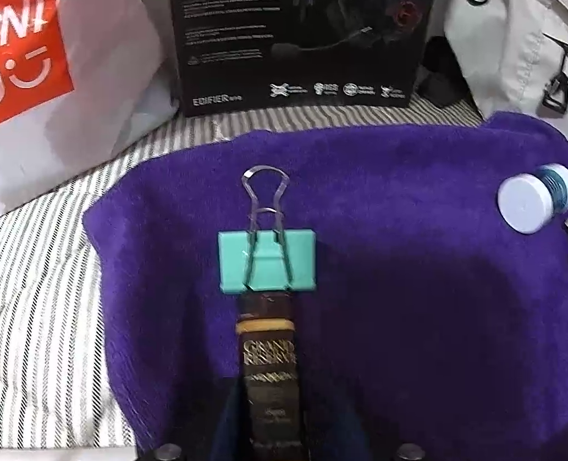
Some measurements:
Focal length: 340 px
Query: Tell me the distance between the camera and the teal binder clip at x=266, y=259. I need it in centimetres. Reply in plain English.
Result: Close to 15 cm.
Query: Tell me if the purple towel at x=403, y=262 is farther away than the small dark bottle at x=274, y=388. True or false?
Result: True.
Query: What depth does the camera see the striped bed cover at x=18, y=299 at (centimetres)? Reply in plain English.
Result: Close to 15 cm.
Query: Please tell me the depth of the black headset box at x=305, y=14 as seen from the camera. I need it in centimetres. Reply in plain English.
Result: That's 23 cm.
